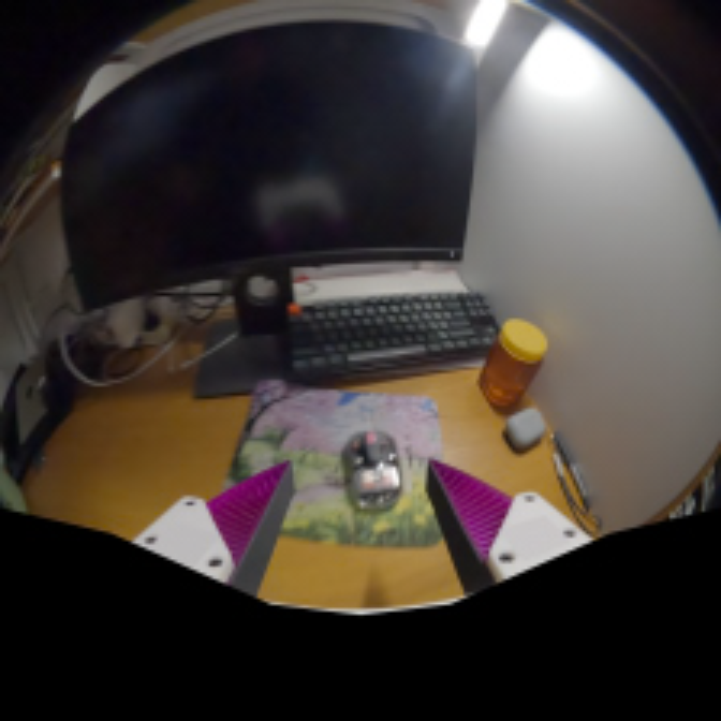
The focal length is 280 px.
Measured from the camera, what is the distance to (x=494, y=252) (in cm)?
44.7

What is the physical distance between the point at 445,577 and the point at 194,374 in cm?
47.0

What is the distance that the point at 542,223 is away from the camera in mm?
318

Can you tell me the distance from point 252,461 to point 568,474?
0.44 metres

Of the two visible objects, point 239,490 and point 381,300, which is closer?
point 239,490

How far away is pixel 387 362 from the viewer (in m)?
0.40

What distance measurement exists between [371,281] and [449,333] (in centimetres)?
19.2

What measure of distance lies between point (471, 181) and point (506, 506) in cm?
34.4

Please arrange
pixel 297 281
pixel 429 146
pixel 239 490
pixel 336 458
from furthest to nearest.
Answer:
pixel 297 281, pixel 336 458, pixel 429 146, pixel 239 490

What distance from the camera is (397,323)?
433mm

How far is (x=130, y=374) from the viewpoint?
0.40m

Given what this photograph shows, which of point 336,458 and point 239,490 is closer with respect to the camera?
point 239,490

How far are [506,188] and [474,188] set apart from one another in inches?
3.82

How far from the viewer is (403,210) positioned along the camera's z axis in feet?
0.96

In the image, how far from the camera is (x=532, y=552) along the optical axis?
0.06 m

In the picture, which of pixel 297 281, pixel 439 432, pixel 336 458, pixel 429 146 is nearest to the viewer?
pixel 429 146

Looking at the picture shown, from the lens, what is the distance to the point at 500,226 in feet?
1.35

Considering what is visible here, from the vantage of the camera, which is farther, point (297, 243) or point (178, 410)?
point (178, 410)

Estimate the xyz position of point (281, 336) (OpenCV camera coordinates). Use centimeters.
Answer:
(-13.6, -4.0, 47.0)

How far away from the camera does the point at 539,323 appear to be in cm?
37.5

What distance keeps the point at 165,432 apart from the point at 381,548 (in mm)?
334

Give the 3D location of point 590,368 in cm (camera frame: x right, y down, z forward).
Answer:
(31.0, 1.2, 28.4)

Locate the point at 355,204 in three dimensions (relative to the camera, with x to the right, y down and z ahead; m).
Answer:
(-0.006, -0.170, 0.277)
